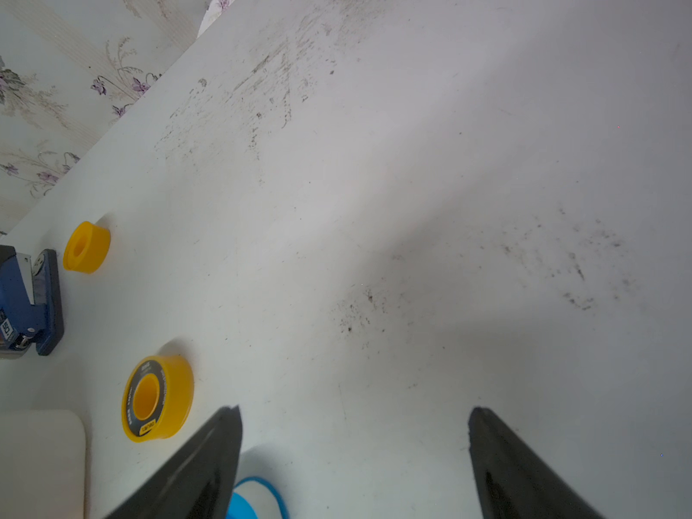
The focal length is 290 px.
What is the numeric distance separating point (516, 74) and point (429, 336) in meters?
0.16

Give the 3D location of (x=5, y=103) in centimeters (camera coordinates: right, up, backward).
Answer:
(-49.3, 21.0, -42.2)

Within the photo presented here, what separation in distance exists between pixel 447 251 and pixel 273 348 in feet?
0.42

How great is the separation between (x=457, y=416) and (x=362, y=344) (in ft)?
0.19

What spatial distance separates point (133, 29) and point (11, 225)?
446mm

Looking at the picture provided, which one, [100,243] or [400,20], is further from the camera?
[100,243]

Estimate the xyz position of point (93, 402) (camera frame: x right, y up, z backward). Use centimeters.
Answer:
(-23.4, -12.3, -27.0)

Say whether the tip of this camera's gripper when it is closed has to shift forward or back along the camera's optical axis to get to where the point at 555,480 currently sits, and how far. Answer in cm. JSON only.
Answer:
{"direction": "back", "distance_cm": 3.0}

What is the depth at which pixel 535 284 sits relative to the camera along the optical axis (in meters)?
0.14

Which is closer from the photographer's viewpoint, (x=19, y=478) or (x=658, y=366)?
(x=658, y=366)

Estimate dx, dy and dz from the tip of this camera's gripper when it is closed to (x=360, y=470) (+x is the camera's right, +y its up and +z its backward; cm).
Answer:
(0.6, -5.3, -5.8)

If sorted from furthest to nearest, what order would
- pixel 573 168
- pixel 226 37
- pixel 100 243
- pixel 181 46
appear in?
pixel 181 46, pixel 226 37, pixel 100 243, pixel 573 168

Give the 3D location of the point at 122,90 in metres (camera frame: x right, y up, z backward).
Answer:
(-0.348, 0.246, -0.453)

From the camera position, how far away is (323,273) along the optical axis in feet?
0.65

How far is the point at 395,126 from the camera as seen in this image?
0.674 feet

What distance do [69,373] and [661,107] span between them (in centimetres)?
50.1

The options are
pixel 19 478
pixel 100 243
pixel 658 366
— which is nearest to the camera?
pixel 658 366

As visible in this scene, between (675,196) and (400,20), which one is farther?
(400,20)

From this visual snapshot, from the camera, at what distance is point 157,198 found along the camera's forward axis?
0.32m

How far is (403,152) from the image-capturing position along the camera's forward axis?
196mm

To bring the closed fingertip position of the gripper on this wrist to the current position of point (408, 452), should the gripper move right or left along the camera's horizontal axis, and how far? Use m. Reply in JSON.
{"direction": "right", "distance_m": 0.030}

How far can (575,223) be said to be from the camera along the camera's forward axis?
141mm

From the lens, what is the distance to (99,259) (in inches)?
13.20

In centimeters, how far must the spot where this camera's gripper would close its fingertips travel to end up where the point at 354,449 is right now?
7.7

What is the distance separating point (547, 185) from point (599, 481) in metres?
0.12

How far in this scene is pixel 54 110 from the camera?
1.463 feet

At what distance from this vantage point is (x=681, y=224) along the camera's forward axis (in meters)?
0.12
